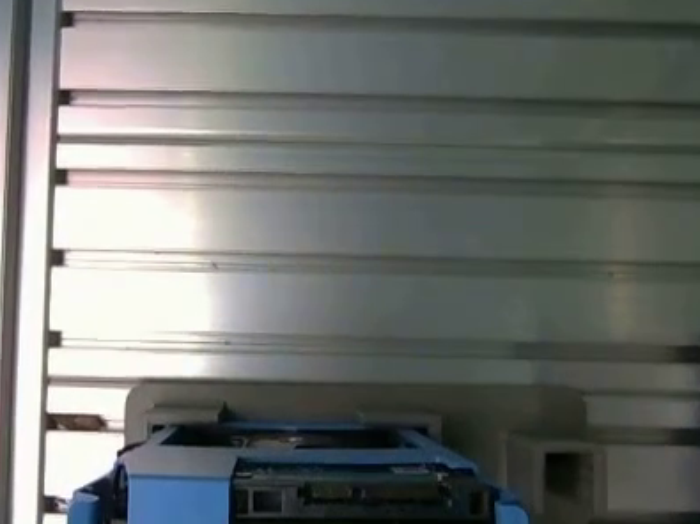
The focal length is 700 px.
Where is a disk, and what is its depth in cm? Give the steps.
Position in the image: (303, 494)
Opposite edges: (76, 488), (513, 496)
Size in pixels = √((513 - 76)² + (496 - 488)²) = 437 px
Real size ≈ 11.3 cm
Depth = focal length · real size / size in pixels = 700 · 11.3 / 437 = 18.1 cm
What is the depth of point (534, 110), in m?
0.341
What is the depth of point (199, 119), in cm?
34.2
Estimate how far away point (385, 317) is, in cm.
33.7
